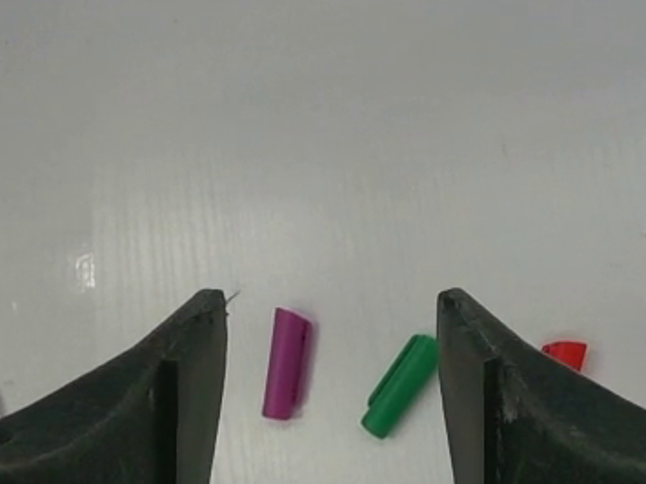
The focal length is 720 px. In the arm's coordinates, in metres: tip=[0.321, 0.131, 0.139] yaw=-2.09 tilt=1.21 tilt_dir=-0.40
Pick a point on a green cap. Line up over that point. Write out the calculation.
Green cap: pixel (415, 364)
Spot straight below the gripper: (438, 367)
Offset right in the image ≈ -0.007 m
Offset up in the image ≈ 0.000 m
Image right, in the arm's axes = (cos(yaw), sin(yaw)) = (cos(-2.09), sin(-2.09)) = (-0.496, -0.868)
Image up, in the arm's axes = (-sin(yaw), cos(yaw)) = (0.868, -0.496)
Move = offset right · image right + offset up · image up = -0.007 · (-0.496, -0.868) + 0.000 · (0.868, -0.496) = (0.003, 0.006) m
Target = tip + move = (0.321, 0.131) + (0.003, 0.006) = (0.324, 0.137) m
Length of the move = √(0.003² + 0.006²) = 0.007 m
Lined up to begin with (within 0.02 m)? 0.007 < 0.02, so yes
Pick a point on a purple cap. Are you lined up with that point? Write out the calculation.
Purple cap: pixel (293, 330)
Spot straight below the gripper: (438, 367)
Offset right in the image ≈ -0.054 m
Offset up in the image ≈ 0.015 m
Image right, in the arm's axes = (cos(yaw), sin(yaw)) = (cos(-2.09), sin(-2.09)) = (-0.496, -0.868)
Image up, in the arm's axes = (-sin(yaw), cos(yaw)) = (0.868, -0.496)
Move = offset right · image right + offset up · image up = -0.054 · (-0.496, -0.868) + 0.015 · (0.868, -0.496) = (0.040, 0.039) m
Target = tip + move = (0.321, 0.131) + (0.040, 0.039) = (0.361, 0.170) m
Length of the move = √(0.040² + 0.039²) = 0.056 m
Lined up (within 0.02 m)? 0.056 ≥ 0.02, so no
